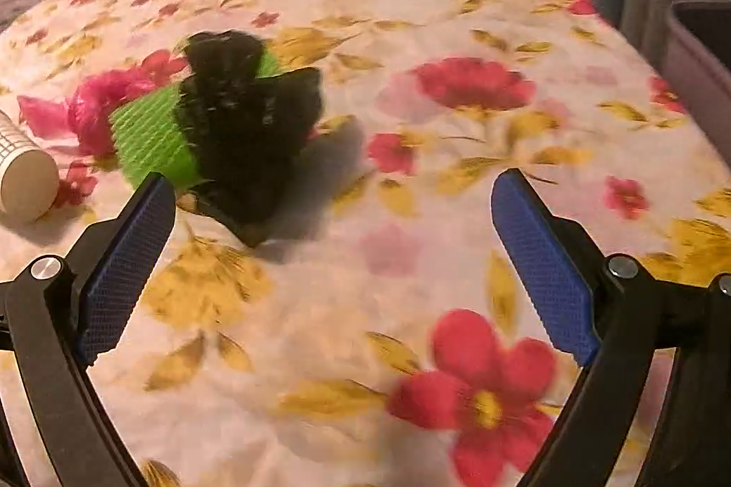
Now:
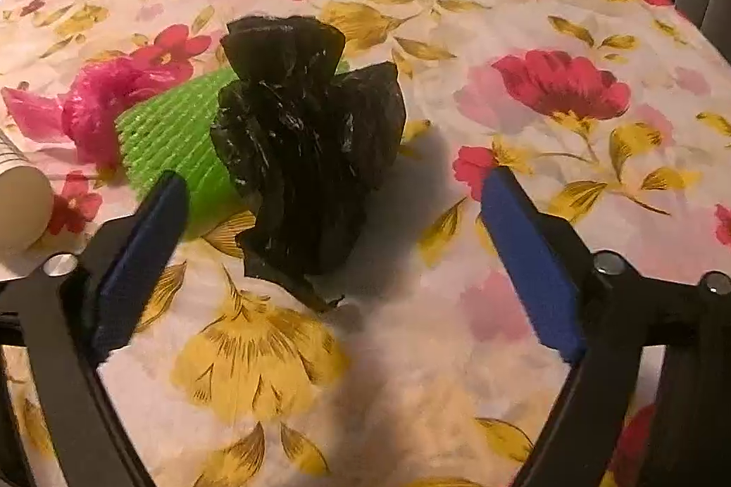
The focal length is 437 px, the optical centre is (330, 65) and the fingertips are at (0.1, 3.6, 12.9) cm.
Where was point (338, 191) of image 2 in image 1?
[267, 160]
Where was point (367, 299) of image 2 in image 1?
[288, 241]
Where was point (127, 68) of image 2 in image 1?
[119, 79]
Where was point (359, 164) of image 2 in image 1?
[282, 139]
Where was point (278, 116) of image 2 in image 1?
[219, 99]
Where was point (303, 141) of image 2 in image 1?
[233, 117]
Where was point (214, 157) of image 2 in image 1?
[181, 137]
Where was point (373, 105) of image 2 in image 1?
[289, 96]
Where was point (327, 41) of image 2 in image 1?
[253, 47]
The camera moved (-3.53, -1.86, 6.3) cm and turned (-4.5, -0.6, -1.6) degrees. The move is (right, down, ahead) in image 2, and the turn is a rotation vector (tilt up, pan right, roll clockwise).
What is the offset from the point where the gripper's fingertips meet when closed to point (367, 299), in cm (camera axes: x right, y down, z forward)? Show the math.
In image 1: (288, 241)
Lens distortion: too large to triangulate
Depth ≈ 15.2 cm
Right of the camera ≈ 1.5 cm
Down from the camera ≈ 9.1 cm
From the fingertips = (right, down, depth) − fingertips = (1.5, 9.1, 15.2) − (0.1, 3.6, 12.9) = (1.4, 5.5, 2.3) cm
Between the fingers? no
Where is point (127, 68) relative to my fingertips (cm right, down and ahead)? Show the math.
In image 1: (119, 79)
Lens distortion: large, but it mostly cancels out here
With the camera's turn undone = (119, 79) rotated by (4.5, 0.6, 1.6) degrees = (125, 39)
Disparity in y = 39 − 68 = -29 px
Pixels from centre = 39 − 65 = -26 px
Depth = (focal length × move down − pixels from centre × move ahead) / disparity = (437 × (-1.86) − (-26) × 6.3) / (-29) = (-812.82 − (-163.8)) / (-29) = -649.02 / (-29) = 22.4 cm
Right of the camera ≈ -11.2 cm
Down from the camera ≈ 0.2 cm
From the fingertips = (right, down, depth) − fingertips = (-11.2, 0.2, 22.4) − (0.1, 3.6, 12.9) = (-11.3, -3.4, 9.5) cm
Between the fingers? no
